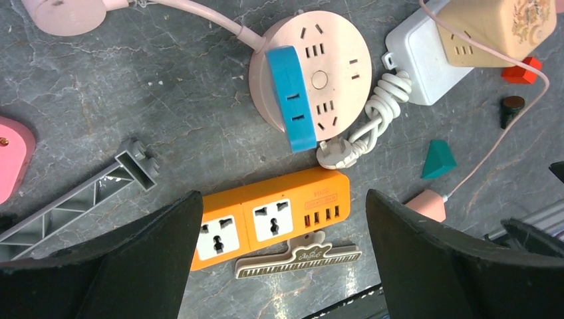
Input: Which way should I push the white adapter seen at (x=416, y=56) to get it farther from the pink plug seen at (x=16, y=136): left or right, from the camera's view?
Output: Right
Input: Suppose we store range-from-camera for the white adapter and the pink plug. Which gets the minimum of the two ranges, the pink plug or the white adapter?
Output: The pink plug
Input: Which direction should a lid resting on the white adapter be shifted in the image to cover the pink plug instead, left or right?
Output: Left
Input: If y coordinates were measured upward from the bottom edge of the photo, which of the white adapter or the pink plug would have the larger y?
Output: The white adapter
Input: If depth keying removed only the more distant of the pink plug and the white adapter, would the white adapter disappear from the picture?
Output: Yes
